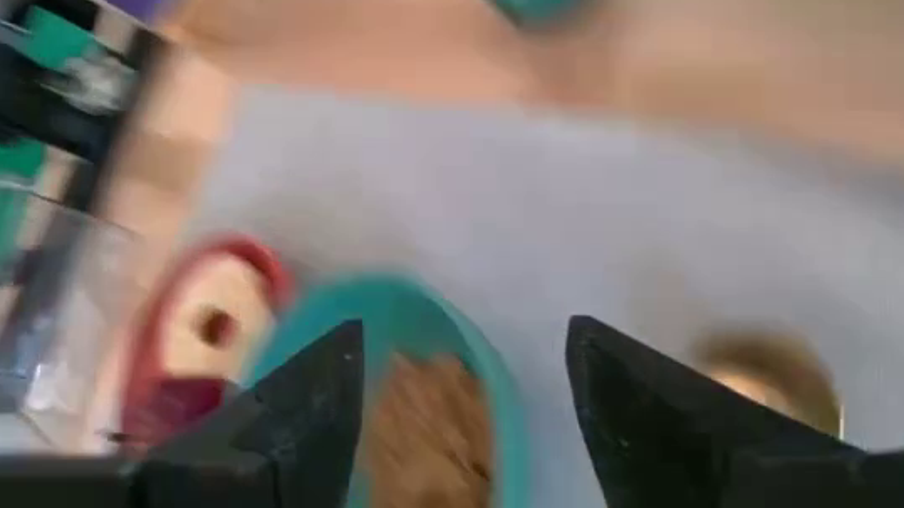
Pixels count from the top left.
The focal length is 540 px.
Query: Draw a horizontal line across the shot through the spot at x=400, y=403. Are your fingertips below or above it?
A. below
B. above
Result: B
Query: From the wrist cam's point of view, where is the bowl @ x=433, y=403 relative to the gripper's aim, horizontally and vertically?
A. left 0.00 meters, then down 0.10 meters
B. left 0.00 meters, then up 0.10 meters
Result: A
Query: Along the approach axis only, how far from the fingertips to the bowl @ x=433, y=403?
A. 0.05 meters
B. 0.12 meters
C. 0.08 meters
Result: B
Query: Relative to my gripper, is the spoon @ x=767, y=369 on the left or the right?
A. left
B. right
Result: B
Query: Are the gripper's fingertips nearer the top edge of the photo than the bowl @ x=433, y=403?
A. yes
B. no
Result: A
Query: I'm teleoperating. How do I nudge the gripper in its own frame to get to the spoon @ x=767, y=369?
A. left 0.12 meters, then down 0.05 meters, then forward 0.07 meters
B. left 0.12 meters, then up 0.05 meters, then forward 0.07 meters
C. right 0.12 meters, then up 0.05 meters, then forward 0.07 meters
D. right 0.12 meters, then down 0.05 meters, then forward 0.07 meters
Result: D
